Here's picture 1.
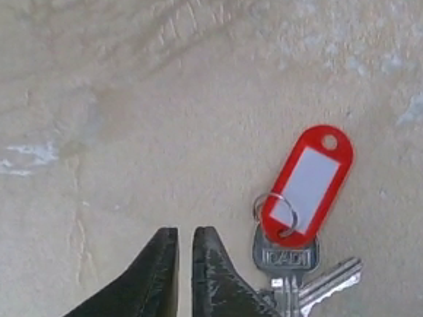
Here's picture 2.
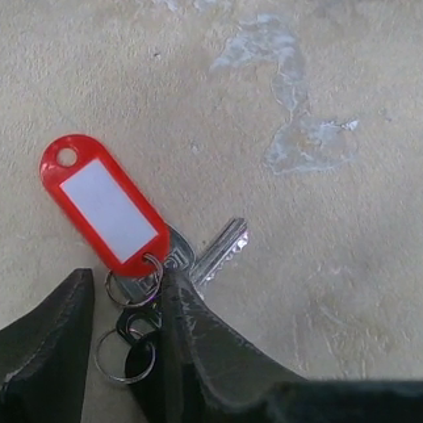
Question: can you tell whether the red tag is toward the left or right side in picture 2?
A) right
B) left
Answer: B)

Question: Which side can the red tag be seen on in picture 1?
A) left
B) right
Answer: B)

